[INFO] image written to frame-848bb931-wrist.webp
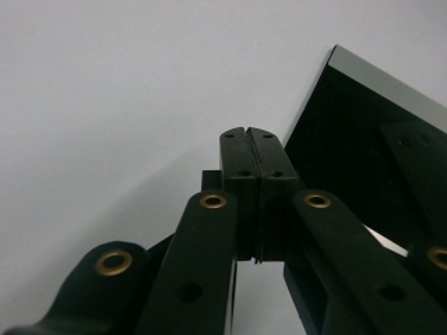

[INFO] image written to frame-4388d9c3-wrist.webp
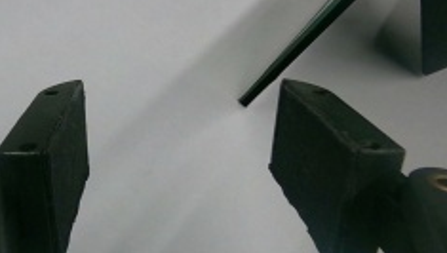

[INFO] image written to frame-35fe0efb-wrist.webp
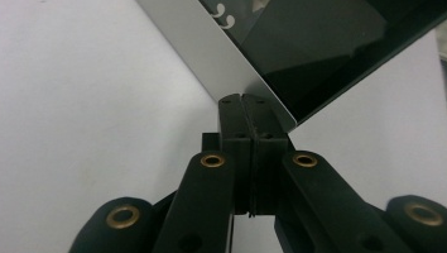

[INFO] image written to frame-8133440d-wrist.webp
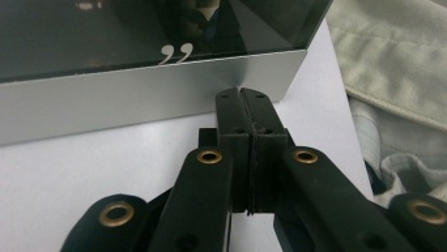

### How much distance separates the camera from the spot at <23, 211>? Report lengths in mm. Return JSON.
{"value_mm": 91}

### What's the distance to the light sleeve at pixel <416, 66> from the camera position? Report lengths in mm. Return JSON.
{"value_mm": 149}

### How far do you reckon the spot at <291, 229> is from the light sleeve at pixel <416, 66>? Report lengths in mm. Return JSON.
{"value_mm": 126}

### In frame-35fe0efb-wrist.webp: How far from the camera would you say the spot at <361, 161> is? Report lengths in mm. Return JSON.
{"value_mm": 126}

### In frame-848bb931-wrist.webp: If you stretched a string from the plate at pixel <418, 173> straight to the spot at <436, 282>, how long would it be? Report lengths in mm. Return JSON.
{"value_mm": 138}

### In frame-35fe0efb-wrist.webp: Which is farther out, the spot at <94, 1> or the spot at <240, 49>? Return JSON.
{"value": "spot at <94, 1>"}

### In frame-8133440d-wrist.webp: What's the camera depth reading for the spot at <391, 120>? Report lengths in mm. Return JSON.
{"value_mm": 159}

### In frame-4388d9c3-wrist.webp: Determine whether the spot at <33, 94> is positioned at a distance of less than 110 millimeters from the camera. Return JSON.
{"value": false}

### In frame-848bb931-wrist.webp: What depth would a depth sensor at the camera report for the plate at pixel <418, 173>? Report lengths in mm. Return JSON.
{"value_mm": 171}

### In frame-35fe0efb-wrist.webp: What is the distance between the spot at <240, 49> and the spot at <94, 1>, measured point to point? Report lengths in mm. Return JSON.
{"value_mm": 77}

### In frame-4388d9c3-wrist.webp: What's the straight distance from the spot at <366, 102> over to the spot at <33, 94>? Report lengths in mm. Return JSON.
{"value_mm": 177}

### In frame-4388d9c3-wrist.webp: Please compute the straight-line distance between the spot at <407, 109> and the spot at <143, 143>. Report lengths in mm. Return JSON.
{"value_mm": 153}

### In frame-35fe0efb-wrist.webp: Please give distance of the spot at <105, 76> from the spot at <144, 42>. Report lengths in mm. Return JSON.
{"value_mm": 23}

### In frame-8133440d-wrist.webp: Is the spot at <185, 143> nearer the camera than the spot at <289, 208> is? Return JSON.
{"value": false}

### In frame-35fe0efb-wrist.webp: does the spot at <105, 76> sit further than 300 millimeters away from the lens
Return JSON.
{"value": false}

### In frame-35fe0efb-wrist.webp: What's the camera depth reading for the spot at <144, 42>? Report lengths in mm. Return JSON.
{"value_mm": 123}

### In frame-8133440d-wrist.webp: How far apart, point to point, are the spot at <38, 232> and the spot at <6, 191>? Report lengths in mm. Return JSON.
{"value_mm": 18}

